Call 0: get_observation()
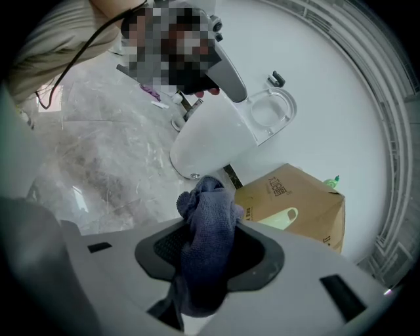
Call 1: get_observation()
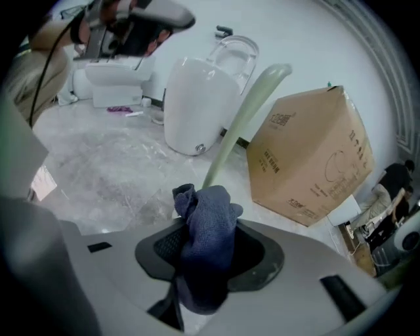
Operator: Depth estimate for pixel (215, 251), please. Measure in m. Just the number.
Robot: 0.071
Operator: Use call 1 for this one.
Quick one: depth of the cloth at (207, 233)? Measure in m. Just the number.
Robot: 0.073
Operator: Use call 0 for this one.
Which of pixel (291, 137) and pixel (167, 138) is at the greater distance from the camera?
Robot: pixel (291, 137)
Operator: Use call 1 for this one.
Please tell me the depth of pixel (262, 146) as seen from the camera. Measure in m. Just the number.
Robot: 0.656
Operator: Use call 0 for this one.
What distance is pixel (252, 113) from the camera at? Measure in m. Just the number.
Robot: 0.680
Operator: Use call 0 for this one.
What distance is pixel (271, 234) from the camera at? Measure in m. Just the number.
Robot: 0.061
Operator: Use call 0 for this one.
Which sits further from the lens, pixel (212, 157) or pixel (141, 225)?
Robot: pixel (212, 157)
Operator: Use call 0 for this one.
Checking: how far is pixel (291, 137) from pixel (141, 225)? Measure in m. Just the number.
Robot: 1.300
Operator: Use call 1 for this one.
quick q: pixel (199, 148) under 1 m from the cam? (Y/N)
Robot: Y
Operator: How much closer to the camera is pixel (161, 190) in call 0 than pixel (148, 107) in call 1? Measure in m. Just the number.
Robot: 0.558
